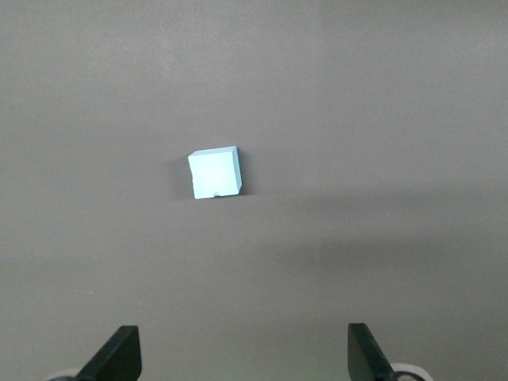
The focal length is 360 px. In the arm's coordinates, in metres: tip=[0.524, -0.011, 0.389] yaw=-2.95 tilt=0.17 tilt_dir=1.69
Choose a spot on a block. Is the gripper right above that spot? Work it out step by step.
Block: pixel (214, 167)
Where the gripper would land: (263, 188)
Error right in the picture ≈ -0.064 m
Error up in the picture ≈ 0.040 m
Picture right, in the arm's axes = (cos(yaw), sin(yaw)) = (cos(-2.95), sin(-2.95)) = (-0.982, -0.190)
Picture up, in the arm's axes = (-sin(yaw), cos(yaw)) = (0.190, -0.982)
Move = error right * picture right + error up * picture up = -0.064 * (-0.982, -0.190) + 0.040 * (0.190, -0.982) = (0.070, -0.027) m
Goal = tip + move = (0.524, -0.011) + (0.070, -0.027) = (0.594, -0.038) m
Length of the move = sqrt(0.070^2 + (-0.027)^2) = 0.075 m
Lined up (within 0.02 m)? 0.075 >= 0.02, so no
